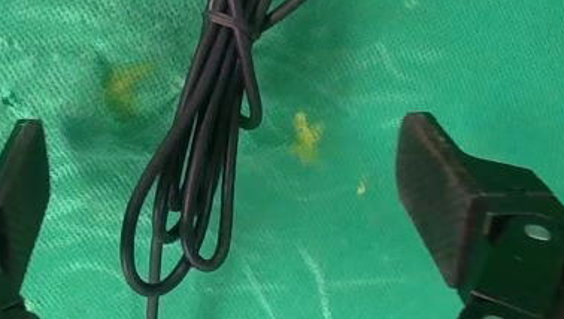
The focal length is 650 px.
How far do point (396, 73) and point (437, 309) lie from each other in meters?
0.086

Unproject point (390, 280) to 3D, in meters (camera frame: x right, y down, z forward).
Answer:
(0.033, 0.038, 0.219)

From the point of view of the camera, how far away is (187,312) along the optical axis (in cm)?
19.6

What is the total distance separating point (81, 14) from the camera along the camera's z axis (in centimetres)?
15.2

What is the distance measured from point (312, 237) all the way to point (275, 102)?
46 mm

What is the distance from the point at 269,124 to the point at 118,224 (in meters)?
0.050

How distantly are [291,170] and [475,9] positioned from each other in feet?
0.228

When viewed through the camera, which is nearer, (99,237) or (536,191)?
(536,191)

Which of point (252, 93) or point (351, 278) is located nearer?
point (252, 93)

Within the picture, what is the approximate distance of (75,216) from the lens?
0.562ft

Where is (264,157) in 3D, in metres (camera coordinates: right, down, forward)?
(-0.005, -0.001, 0.186)

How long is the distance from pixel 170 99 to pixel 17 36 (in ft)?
0.139

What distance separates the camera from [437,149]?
14.2 cm

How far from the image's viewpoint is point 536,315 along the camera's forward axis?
0.313ft

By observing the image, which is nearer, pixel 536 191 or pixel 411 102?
pixel 536 191

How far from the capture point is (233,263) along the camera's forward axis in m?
0.196

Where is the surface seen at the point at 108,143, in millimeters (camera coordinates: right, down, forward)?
(-46, -4, 167)

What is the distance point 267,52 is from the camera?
0.572 ft

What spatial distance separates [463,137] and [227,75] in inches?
3.50

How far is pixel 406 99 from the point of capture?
196mm

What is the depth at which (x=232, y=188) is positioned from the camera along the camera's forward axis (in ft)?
0.550
